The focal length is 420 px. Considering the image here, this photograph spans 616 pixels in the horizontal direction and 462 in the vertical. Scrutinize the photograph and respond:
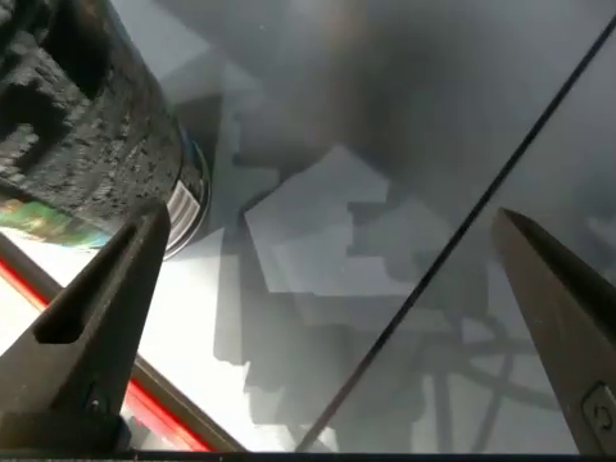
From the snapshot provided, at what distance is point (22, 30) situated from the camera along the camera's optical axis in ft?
0.22

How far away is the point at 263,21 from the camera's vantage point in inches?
8.68

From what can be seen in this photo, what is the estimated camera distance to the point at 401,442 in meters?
0.17

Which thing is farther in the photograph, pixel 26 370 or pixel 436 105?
pixel 436 105

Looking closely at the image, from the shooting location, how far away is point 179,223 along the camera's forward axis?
16.2cm

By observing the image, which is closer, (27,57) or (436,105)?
(27,57)

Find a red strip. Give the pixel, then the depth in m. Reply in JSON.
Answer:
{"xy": [164, 413], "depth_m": 0.173}

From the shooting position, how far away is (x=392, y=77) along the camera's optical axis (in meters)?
0.22

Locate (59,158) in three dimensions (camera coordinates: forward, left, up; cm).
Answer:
(9.0, 5.4, 1.6)

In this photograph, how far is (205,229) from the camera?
0.625ft

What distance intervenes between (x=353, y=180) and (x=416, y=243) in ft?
0.14

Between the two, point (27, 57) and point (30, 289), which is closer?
point (27, 57)

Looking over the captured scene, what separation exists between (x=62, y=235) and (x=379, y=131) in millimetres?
148

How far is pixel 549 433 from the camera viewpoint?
0.584 feet

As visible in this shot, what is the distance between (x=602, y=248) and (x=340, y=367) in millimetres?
139

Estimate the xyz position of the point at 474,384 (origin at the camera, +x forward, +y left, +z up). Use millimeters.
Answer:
(181, -72, -66)

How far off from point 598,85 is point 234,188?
200 millimetres

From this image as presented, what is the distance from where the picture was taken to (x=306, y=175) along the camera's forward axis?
7.88 inches
